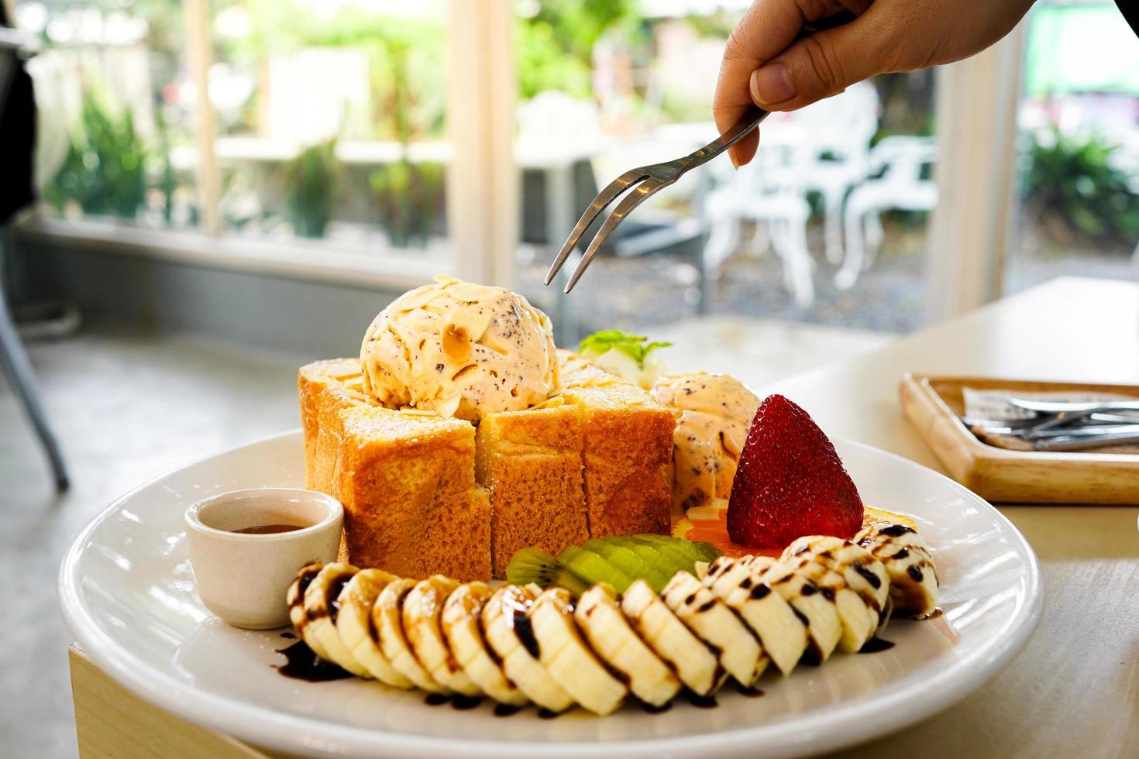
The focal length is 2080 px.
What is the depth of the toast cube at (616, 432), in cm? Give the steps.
Endpoints: (567, 350), (604, 537)
Actual size ≈ 5.5 cm
Size in pixels = √((604 − 567)² + (537 − 350)²) = 191 px
Distance from the camera = focal length × actual size ÷ size in pixels = 2080 × 5.5 ÷ 191 = 59.9 cm
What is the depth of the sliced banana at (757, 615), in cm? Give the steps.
Endpoints: (718, 559), (802, 656)
Actual size ≈ 3.1 cm
Size in pixels = √((802 − 718)² + (656 − 559)²) = 128 px
Distance from the camera = focal length × actual size ÷ size in pixels = 2080 × 3.1 ÷ 128 = 50.4 cm
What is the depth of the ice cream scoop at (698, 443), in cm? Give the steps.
Endpoints: (700, 372), (700, 506)
Actual size ≈ 4.0 cm
Size in pixels = 506 − 372 = 134 px
Distance from the camera = focal length × actual size ÷ size in pixels = 2080 × 4.0 ÷ 134 = 62.1 cm
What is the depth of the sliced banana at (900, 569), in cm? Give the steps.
Endpoints: (878, 523), (928, 616)
Actual size ≈ 2.7 cm
Size in pixels = √((928 − 878)² + (616 − 523)²) = 106 px
Distance from the camera = focal length × actual size ÷ size in pixels = 2080 × 2.7 ÷ 106 = 53.0 cm
